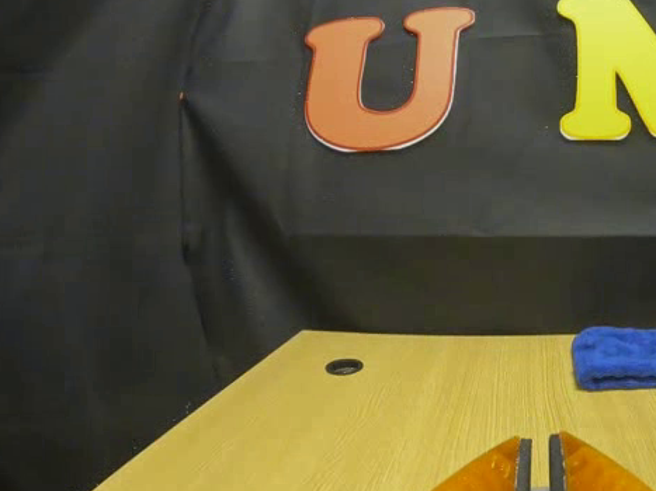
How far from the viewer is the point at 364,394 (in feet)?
1.660

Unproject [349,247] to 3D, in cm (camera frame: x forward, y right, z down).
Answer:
(72.2, 3.4, 0.4)

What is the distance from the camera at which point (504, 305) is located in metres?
0.618

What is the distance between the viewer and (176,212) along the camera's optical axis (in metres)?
0.835

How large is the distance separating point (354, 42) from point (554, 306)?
598mm

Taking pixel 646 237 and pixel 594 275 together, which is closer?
pixel 646 237

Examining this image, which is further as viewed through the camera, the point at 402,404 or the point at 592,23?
the point at 592,23

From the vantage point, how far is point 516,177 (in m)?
0.590

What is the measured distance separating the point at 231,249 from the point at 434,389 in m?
0.502

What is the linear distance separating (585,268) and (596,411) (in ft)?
0.861

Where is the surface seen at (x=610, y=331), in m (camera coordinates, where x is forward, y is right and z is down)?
(0.477, 0.350, 0.129)

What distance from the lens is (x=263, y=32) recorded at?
78.1 cm

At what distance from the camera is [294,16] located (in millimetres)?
766

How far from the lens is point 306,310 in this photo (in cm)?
79.7

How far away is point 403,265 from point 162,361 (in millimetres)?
507

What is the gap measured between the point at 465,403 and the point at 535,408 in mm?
78

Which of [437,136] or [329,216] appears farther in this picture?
[329,216]

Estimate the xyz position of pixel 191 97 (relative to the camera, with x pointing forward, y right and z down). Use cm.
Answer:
(82.1, -29.6, -31.1)

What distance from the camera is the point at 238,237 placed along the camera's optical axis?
836 mm

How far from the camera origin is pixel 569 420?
367 mm

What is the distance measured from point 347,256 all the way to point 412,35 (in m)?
0.422
